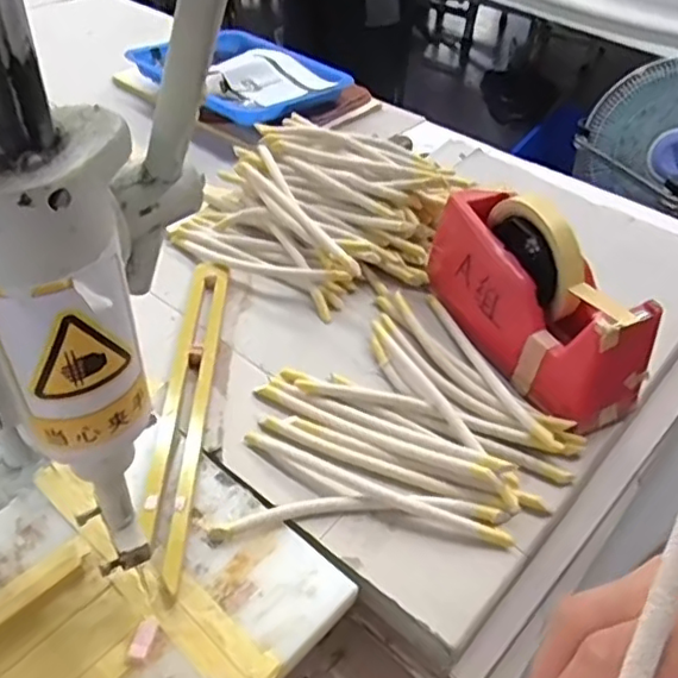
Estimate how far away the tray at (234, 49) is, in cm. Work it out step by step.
Edges: (125, 54), (351, 83)
Real span ≈ 33.3 cm
Span in the image = √((351 - 125)² + (83 - 54)²) = 228 px
Focal length ≈ 680 px
Depth = focal length × real span / span in the image = 680 × 33.3 / 228 = 99.3 cm
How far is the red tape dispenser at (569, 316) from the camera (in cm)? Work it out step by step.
Edges: (441, 215), (639, 393)
Real span ≈ 20.8 cm
Span in the image = √((639 - 441)² + (393 - 215)²) = 266 px
Depth = focal length × real span / span in the image = 680 × 20.8 / 266 = 53.2 cm
